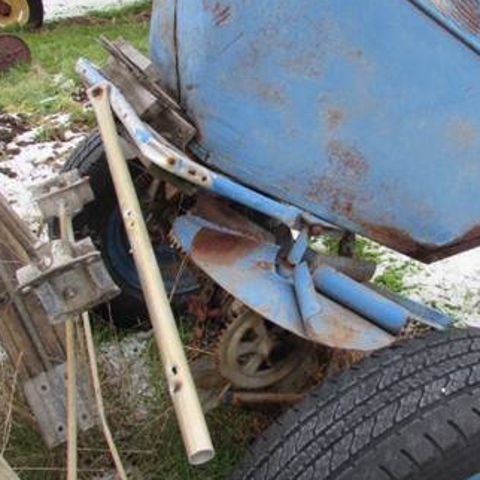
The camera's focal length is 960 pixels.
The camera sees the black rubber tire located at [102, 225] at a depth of 8 ft.
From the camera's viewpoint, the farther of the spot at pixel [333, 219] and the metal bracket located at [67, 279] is the spot at pixel [333, 219].
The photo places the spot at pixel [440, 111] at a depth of 6 ft.
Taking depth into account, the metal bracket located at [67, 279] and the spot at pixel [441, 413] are 2 ft apart.
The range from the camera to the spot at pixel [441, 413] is 5 ft.
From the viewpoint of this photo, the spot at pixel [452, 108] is 6 ft away.
